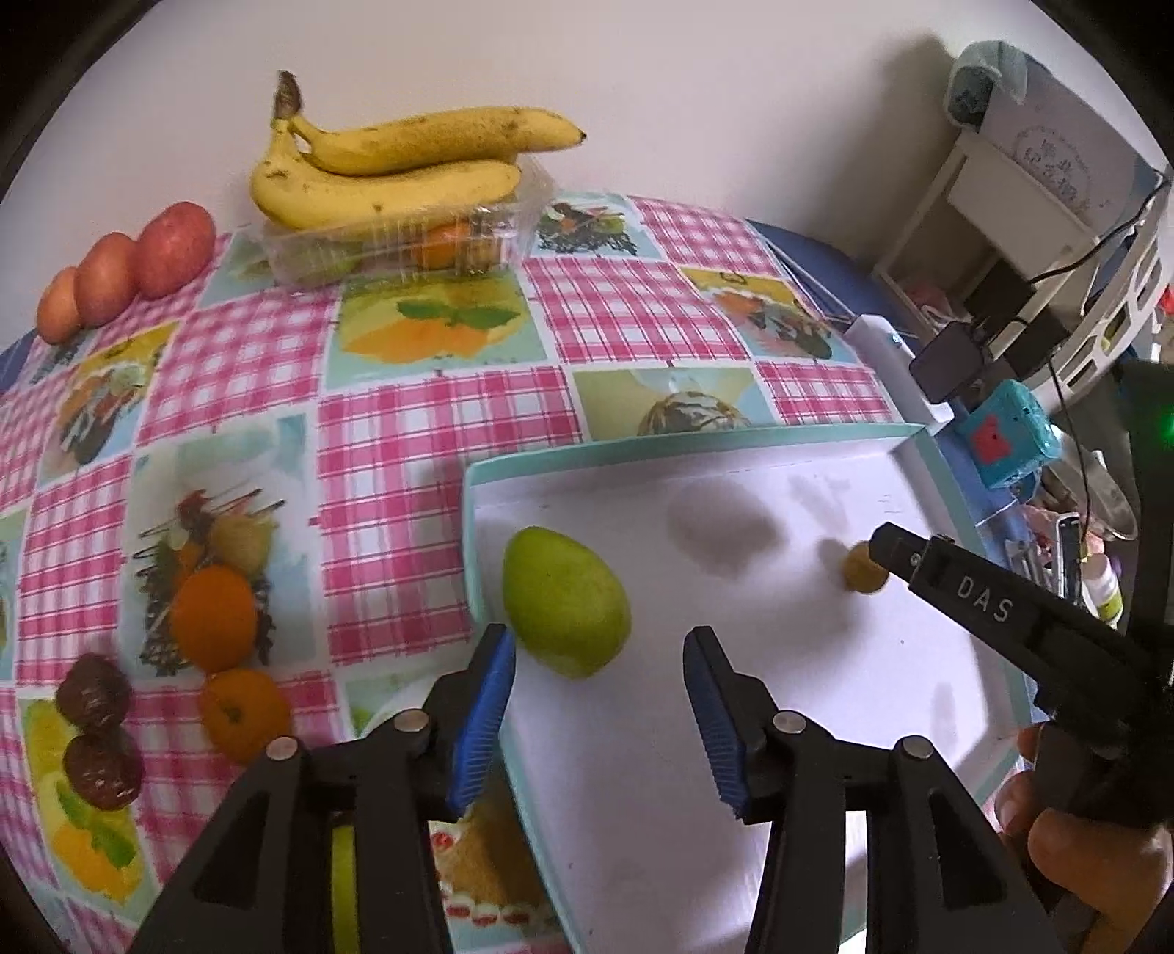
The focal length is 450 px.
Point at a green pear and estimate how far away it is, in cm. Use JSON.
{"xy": [569, 610], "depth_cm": 14.0}
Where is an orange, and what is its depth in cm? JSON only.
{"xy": [242, 707], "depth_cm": 10.5}
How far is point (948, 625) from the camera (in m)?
0.214
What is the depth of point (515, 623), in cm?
14.7
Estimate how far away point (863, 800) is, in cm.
6.1
